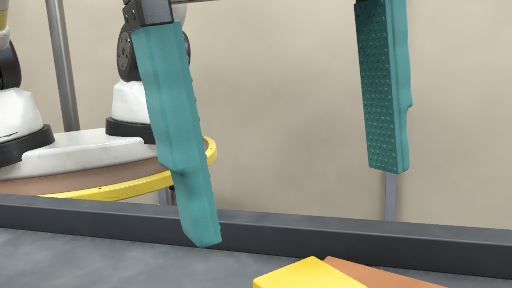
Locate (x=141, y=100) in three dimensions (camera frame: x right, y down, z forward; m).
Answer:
(-0.219, -0.083, 0.779)

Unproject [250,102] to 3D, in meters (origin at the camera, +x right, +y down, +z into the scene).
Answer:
(-0.017, -0.129, 1.265)

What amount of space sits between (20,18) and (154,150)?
3.334ft

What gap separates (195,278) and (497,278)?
0.238 metres

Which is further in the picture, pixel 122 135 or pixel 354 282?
pixel 122 135

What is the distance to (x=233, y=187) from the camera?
1.346 m

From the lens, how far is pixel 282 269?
251 millimetres

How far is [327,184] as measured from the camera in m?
1.252

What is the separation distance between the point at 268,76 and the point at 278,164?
27.5 centimetres

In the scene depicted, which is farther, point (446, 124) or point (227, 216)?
point (446, 124)

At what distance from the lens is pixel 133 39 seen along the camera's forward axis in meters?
0.174

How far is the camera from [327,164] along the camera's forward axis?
1239mm

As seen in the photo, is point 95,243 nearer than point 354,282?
No

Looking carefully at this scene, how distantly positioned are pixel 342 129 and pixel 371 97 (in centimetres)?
98.5

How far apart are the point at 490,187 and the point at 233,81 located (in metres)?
0.794

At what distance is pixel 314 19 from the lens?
115.7 cm

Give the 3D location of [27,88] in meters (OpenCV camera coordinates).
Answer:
(-0.839, -0.204, 1.497)

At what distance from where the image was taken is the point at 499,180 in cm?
111.2

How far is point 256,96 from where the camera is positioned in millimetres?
1255

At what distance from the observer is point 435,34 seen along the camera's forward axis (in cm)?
107.8

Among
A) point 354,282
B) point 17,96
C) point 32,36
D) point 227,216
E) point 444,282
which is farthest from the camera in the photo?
point 32,36

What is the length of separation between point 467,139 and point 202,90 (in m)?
0.787

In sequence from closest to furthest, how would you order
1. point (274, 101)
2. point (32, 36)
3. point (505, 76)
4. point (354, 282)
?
point (354, 282), point (505, 76), point (274, 101), point (32, 36)
